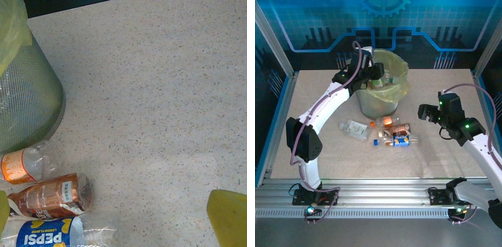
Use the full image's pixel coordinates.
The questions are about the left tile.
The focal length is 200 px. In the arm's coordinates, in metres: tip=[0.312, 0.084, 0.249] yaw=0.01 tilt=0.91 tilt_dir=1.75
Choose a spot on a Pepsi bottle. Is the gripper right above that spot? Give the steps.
Pepsi bottle: at (49, 234)
Where the gripper would land: (139, 212)
Offset right in the image: about -0.115 m
Offset up in the image: about -0.027 m
Image right, in the arm's axes = (cos(yaw), sin(yaw)) = (cos(0.01), sin(0.01)) = (1.000, 0.010)
Image up, in the arm's axes = (-sin(yaw), cos(yaw)) = (-0.010, 1.000)
Move = offset right * image right + offset up * image up = -0.115 * (1.000, 0.010) + (-0.027) * (-0.010, 1.000) = (-0.115, -0.028) m
Goal = tip + move = (0.312, 0.084) + (-0.115, -0.028) = (0.197, 0.056) m
Length of the move = sqrt((-0.115)^2 + (-0.028)^2) = 0.118 m
Lined up (within 0.02 m)? 0.118 >= 0.02, so no
